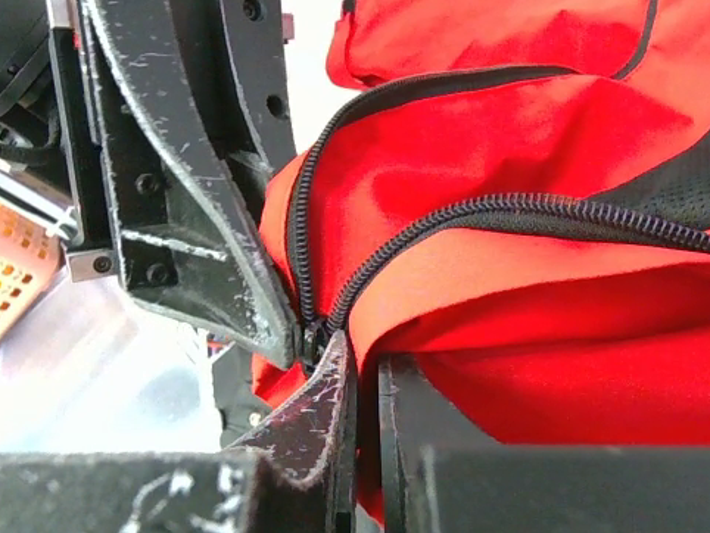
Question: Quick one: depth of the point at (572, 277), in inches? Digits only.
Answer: 4.4

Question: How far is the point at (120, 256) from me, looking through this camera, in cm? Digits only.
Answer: 18.9

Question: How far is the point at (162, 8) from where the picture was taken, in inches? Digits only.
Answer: 6.8

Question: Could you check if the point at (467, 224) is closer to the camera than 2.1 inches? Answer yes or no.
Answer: no

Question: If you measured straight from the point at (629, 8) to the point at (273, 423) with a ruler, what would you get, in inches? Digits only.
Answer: 11.6

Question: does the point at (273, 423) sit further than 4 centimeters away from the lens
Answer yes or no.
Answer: yes

